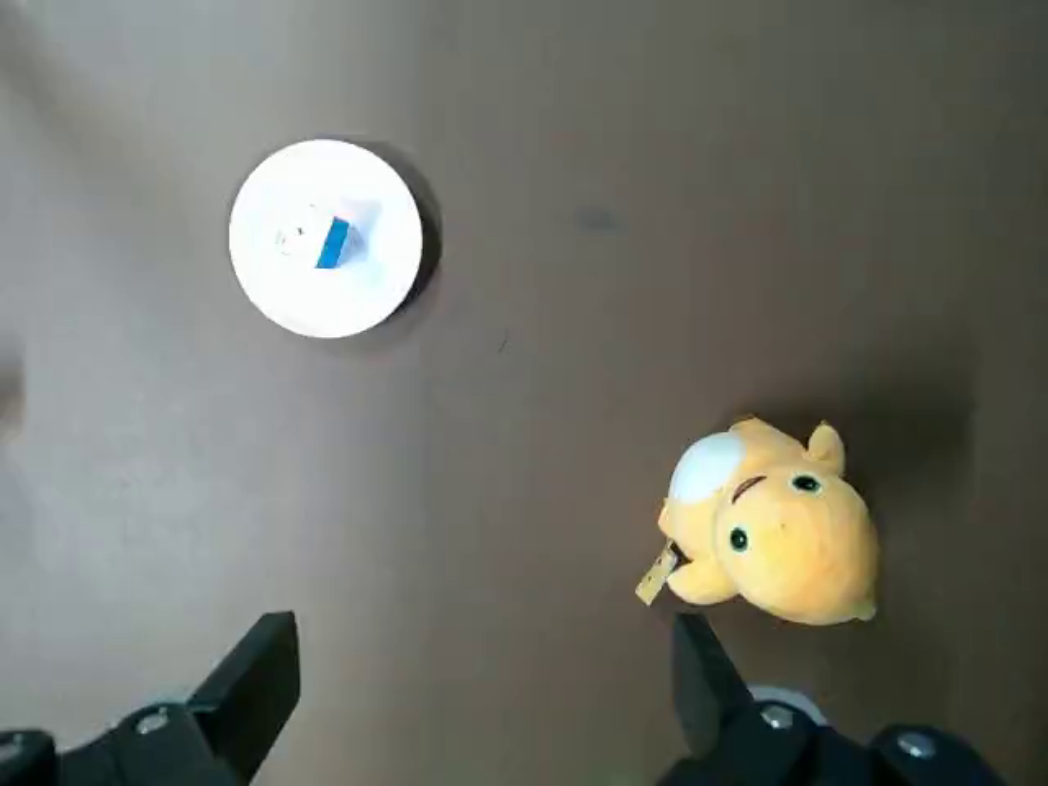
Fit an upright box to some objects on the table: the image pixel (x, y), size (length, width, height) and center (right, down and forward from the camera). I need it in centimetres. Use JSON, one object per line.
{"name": "yellow plush toy", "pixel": [767, 518], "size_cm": [17.8, 11.9, 22.9], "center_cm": [18.4, 10.9, 51.9]}
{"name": "white round plate", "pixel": [326, 236], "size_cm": [18.0, 17.9, 5.2], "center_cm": [-18.9, -14.5, 59.1]}

